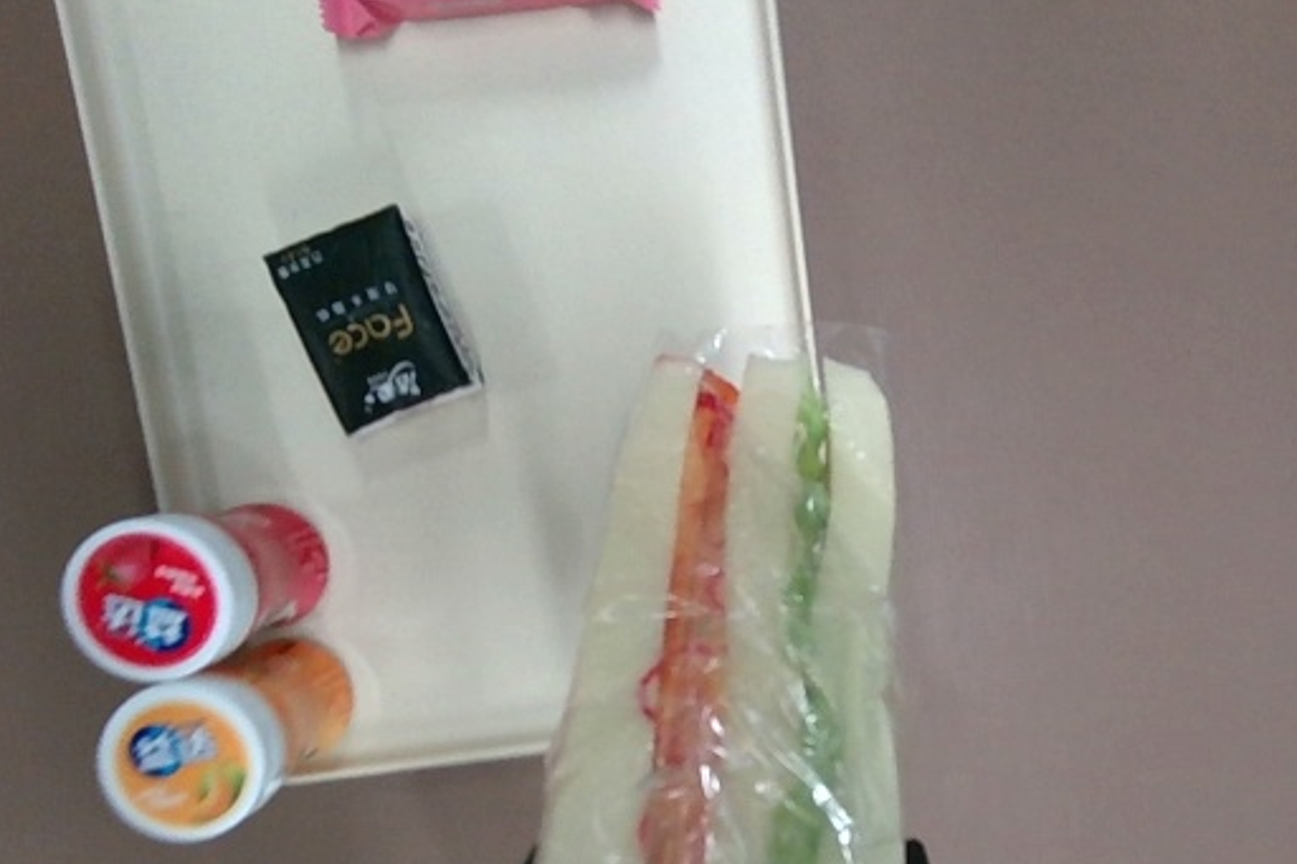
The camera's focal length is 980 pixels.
> Distance between the tray @ (586, 163) and the black packet @ (388, 353) please
In cm, please. Format: JSON
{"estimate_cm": 10.7}
> the depth at the tray? In cm, please. Format: JSON
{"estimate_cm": 38.4}
> Width across the black packet, please. In cm, please. Format: JSON
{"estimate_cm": 5.3}
